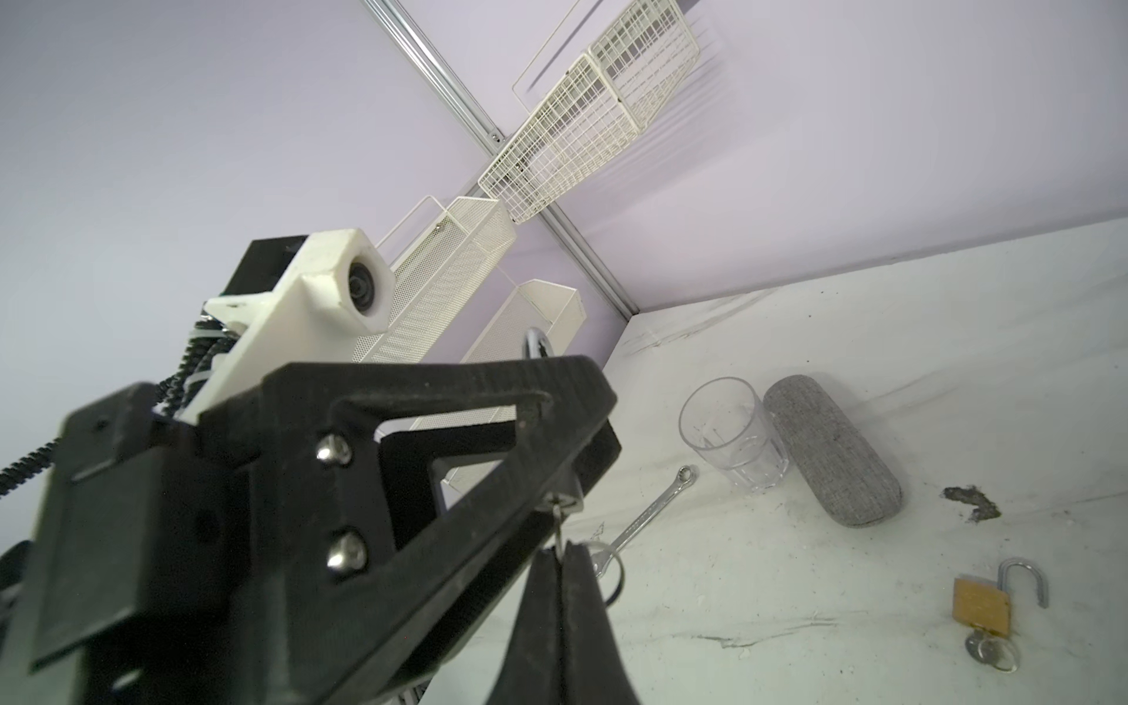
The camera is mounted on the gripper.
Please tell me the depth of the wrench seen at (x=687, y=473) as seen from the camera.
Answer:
48.3 cm
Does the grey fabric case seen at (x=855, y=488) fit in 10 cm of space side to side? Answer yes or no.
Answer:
Yes
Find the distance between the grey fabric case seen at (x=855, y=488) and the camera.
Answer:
32.1 cm
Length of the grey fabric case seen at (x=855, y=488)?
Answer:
15.3 cm
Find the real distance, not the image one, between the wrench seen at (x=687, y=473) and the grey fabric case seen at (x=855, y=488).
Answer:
18.6 cm
